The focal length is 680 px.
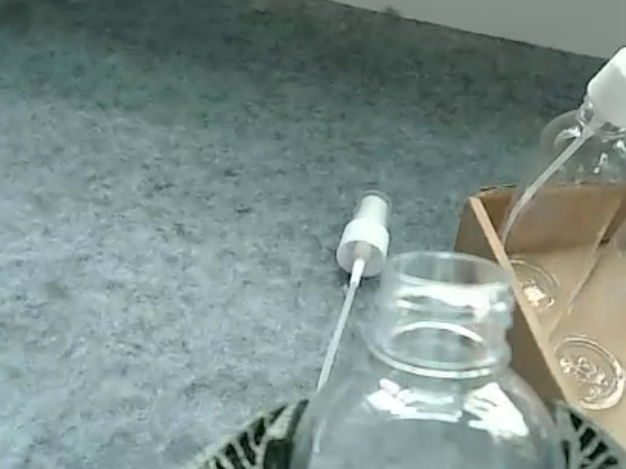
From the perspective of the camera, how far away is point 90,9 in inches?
18.05

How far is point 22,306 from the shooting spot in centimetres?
30.3

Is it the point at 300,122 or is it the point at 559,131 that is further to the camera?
the point at 300,122

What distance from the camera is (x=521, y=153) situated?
0.403m

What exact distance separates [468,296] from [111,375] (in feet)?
0.688

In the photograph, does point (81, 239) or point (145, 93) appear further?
point (145, 93)

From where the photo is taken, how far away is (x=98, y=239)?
332 mm

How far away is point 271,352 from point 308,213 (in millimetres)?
87

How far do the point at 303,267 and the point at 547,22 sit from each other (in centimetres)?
27.5

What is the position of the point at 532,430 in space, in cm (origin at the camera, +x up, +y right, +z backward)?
(-3.1, 3.5, -10.4)

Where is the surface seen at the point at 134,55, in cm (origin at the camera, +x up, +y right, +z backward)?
(10.5, -10.4, -43.1)

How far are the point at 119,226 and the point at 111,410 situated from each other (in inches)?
3.91

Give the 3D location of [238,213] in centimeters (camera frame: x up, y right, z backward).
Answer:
(1.0, -3.7, -35.0)

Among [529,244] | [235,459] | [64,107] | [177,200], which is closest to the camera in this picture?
[235,459]

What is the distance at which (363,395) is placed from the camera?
109 millimetres

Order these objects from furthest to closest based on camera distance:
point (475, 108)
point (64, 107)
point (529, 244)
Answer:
point (475, 108) → point (64, 107) → point (529, 244)

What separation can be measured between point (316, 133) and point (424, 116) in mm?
70

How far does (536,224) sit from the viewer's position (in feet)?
0.968

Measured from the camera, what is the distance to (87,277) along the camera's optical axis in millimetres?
316

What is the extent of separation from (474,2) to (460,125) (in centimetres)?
11.3

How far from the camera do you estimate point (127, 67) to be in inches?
16.62

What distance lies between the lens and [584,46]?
1.582 ft

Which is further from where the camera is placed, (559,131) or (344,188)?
(344,188)
